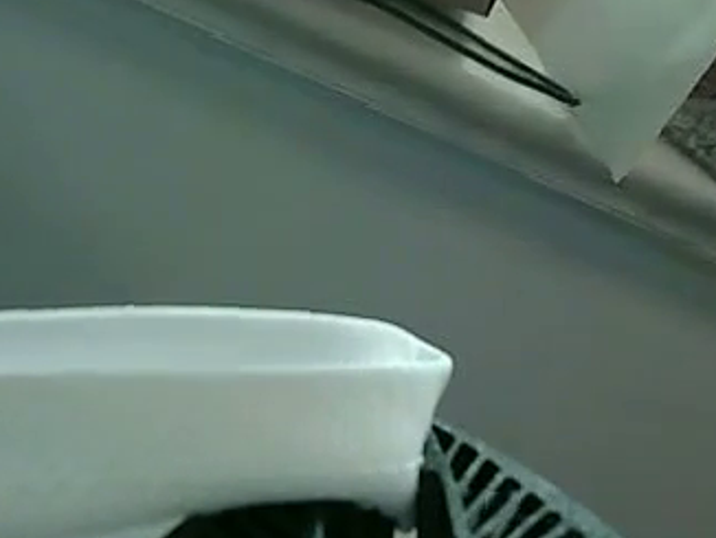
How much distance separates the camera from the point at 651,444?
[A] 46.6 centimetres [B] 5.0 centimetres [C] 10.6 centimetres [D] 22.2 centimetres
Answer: A
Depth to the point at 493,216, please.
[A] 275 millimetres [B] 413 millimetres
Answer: B
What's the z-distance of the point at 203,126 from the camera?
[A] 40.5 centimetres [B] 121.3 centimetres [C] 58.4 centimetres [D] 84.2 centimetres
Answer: A
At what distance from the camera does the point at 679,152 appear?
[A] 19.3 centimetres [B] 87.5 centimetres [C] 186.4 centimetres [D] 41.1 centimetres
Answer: D
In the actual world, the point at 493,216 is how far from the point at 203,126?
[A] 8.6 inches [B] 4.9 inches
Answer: B
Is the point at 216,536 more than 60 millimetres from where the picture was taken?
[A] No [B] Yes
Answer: B
